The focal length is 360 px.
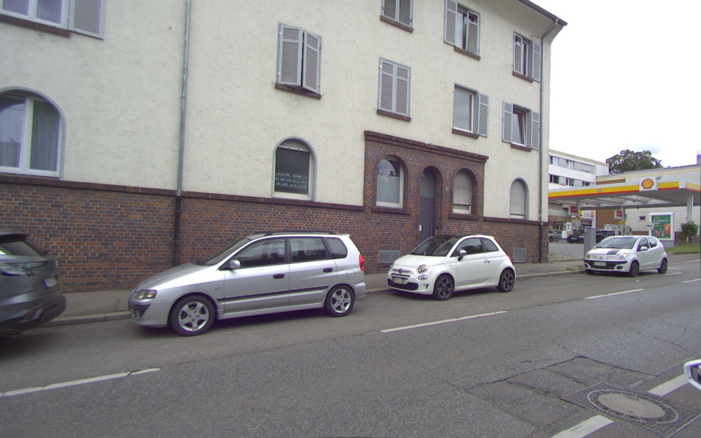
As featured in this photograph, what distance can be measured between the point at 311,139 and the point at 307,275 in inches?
224

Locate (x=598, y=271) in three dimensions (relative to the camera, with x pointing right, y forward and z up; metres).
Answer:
(9.24, 13.54, -1.80)

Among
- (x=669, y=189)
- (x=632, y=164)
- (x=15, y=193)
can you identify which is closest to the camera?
(x=15, y=193)

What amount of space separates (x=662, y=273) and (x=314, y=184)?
12716mm

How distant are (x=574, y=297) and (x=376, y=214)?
19.9 ft

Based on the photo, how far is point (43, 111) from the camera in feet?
26.7

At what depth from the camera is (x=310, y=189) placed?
10979 mm

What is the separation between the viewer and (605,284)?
404 inches

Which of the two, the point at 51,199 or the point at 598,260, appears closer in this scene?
the point at 51,199

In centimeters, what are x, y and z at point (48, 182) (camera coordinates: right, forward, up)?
(-652, 768, 80)

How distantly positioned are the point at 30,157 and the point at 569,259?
2015 centimetres

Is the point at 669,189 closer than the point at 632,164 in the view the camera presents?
Yes

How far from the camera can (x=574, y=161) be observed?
56234 millimetres

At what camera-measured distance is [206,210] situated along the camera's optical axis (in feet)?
30.4

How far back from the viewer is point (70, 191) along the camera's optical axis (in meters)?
7.85

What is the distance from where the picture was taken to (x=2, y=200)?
7305mm

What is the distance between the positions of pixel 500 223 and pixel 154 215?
12.9 m

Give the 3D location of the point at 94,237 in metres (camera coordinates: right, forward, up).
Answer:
(-5.88, 8.16, -0.34)

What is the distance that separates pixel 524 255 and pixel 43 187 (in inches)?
655

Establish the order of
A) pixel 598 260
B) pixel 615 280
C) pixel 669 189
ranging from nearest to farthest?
pixel 615 280, pixel 598 260, pixel 669 189

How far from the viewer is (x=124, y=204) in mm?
8374

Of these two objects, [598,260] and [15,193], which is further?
[598,260]

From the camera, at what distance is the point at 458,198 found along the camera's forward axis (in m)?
14.3
